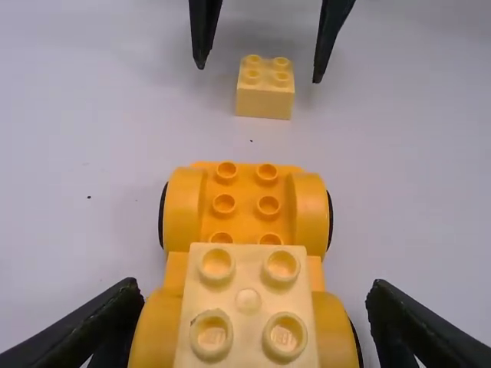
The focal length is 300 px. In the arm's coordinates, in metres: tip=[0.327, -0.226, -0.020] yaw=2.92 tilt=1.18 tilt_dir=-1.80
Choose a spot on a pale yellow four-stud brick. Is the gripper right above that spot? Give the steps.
Pale yellow four-stud brick: at (247, 303)
Going straight down, the gripper lands at: (253, 295)
Offset right in the image ~ -0.002 m
Offset up in the image ~ -0.010 m
Image right, in the arm's axes = (cos(yaw), sin(yaw)) = (cos(2.92), sin(2.92)) = (-0.976, 0.220)
Image up, in the arm's axes = (-sin(yaw), cos(yaw)) = (-0.220, -0.976)
Move = offset right * image right + offset up * image up = -0.002 * (-0.976, 0.220) + (-0.010) * (-0.220, -0.976) = (0.004, 0.009) m
New position = tip + move = (0.327, -0.226) + (0.004, 0.009) = (0.331, -0.217) m
Distance to move = sqrt(0.004**2 + 0.009**2) = 0.010 m
Lined up (within 0.02 m)? 0.010 < 0.02, so yes
